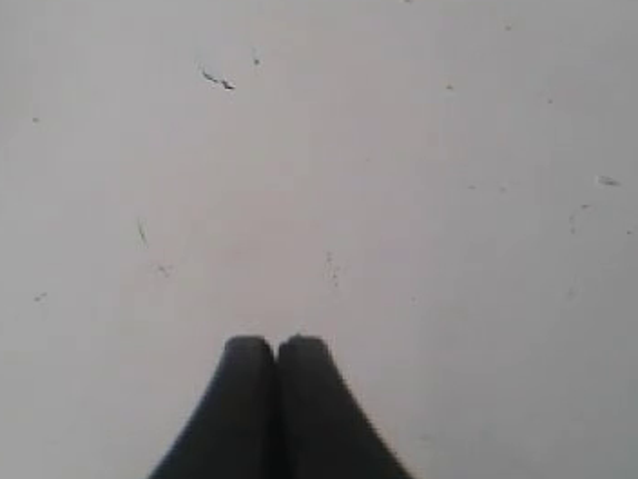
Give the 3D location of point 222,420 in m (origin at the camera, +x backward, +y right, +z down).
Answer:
(-0.094, -0.010, 0.019)

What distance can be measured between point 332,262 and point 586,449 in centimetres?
8.3

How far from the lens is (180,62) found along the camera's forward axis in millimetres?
319

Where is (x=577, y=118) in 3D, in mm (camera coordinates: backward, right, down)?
(-304, 86, -41)

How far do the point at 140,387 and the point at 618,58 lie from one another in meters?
0.20

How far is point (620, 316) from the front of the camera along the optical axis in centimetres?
25.6

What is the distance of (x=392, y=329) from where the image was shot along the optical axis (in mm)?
252

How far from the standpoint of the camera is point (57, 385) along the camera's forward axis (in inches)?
9.46

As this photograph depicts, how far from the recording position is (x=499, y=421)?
0.24 meters

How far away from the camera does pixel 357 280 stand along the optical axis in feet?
0.86

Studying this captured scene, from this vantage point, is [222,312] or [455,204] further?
[455,204]

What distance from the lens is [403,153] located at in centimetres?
29.3

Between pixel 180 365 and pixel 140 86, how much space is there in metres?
0.11

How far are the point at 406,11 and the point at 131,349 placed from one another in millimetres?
171

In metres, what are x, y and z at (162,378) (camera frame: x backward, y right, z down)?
(-0.242, -0.042, 0.037)

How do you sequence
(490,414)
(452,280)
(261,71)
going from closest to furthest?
(490,414) → (452,280) → (261,71)

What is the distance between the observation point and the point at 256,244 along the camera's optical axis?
26.9 cm

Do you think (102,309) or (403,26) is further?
(403,26)

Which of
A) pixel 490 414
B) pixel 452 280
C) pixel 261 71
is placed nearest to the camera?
pixel 490 414

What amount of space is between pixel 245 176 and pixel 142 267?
0.05 m

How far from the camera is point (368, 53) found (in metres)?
0.32

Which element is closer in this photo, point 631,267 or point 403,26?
point 631,267
